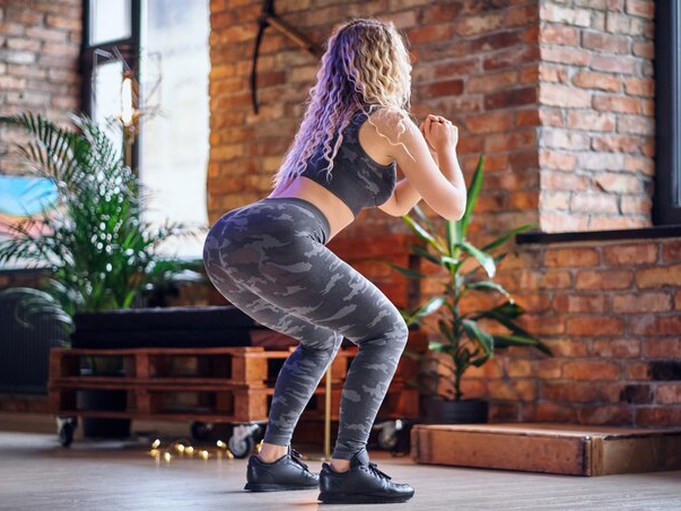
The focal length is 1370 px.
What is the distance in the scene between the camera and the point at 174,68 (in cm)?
744

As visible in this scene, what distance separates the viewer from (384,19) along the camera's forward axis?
5.77 metres

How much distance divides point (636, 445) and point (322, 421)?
1633 millimetres

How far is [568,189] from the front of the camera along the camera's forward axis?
5.24 metres

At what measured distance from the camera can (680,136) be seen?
5391mm

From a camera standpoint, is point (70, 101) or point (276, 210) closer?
point (276, 210)

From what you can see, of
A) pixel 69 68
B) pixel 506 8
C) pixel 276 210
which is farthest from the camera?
pixel 69 68

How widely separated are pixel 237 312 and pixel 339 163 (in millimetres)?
1899

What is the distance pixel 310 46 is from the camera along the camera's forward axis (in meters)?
6.00

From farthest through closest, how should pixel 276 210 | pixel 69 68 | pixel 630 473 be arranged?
pixel 69 68
pixel 630 473
pixel 276 210

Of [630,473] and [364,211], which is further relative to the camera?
[364,211]

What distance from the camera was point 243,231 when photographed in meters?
3.39

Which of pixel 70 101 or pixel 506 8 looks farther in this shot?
pixel 70 101

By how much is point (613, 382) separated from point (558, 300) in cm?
37

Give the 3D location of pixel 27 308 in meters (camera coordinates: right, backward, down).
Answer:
(-1.74, -7.61, 0.29)

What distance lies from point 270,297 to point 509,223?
2030 mm

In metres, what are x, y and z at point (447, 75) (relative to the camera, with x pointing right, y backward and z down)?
(0.43, -5.49, -0.72)

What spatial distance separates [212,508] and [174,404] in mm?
3231

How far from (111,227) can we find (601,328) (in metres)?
2.31

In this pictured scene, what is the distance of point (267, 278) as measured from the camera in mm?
3383

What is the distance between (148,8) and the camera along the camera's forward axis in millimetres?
7722

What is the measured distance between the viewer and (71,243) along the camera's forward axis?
20.2 feet

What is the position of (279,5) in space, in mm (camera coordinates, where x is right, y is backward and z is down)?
(-277, -6215, -1136)
